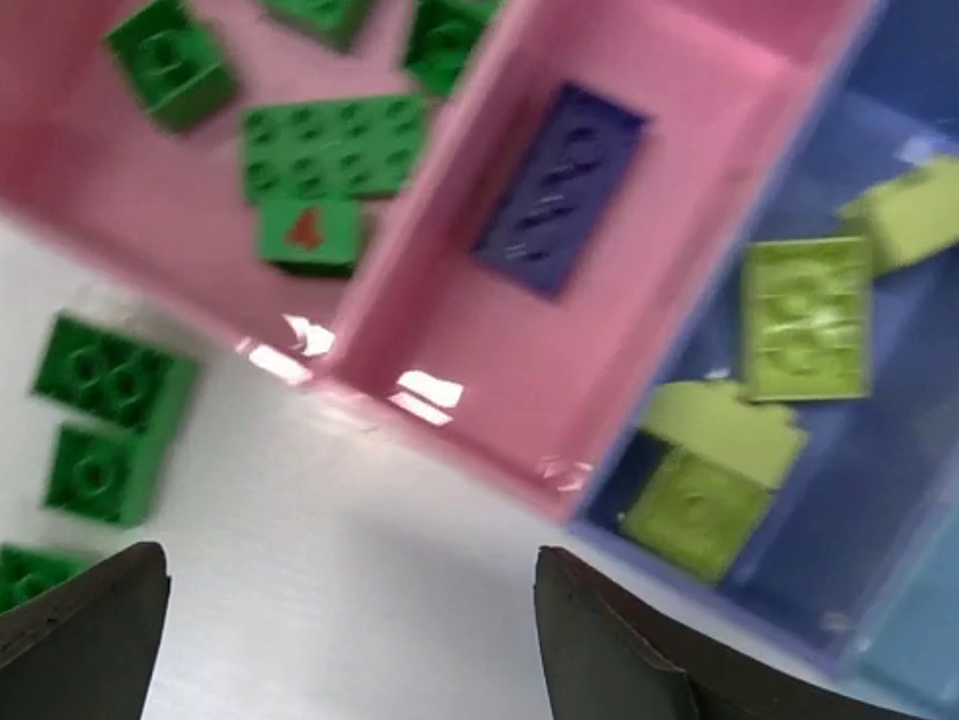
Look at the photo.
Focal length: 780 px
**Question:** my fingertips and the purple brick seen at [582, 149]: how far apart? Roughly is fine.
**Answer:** 17 cm

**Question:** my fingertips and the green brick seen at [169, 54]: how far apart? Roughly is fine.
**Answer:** 20 cm

